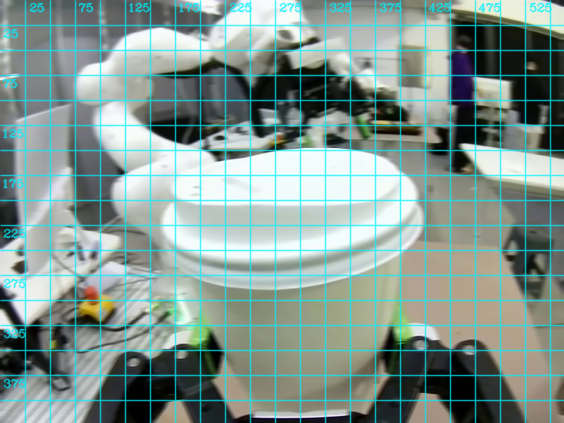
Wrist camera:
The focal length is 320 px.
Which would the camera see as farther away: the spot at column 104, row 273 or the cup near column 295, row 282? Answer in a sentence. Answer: In this photo, of the spot at column 104, row 273 and the cup near column 295, row 282, the more distant one is the spot at column 104, row 273.
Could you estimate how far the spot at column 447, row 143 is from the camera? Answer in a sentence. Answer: The camera sees the spot at column 447, row 143 at a depth of 4.37 metres.
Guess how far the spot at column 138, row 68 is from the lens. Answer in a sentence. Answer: Relative to the camera, the spot at column 138, row 68 sits at a depth of 0.59 metres.
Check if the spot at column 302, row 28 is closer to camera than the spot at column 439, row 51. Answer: yes
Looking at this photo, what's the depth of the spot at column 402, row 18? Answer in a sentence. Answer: The photo places the spot at column 402, row 18 at a depth of 4.82 metres.
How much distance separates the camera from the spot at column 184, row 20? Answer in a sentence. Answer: Relative to the camera, the spot at column 184, row 20 sits at a depth of 3.85 metres.
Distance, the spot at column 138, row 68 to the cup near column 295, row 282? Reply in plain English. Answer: Straight-line distance, the spot at column 138, row 68 to the cup near column 295, row 282: 0.69 metres.
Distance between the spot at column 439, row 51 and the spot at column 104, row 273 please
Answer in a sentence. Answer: The vector from the spot at column 439, row 51 to the spot at column 104, row 273 has a length of 6.19 metres.
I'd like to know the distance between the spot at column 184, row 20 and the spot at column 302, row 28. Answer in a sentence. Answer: Measured point to point, the spot at column 184, row 20 and the spot at column 302, row 28 are 4.48 metres apart.
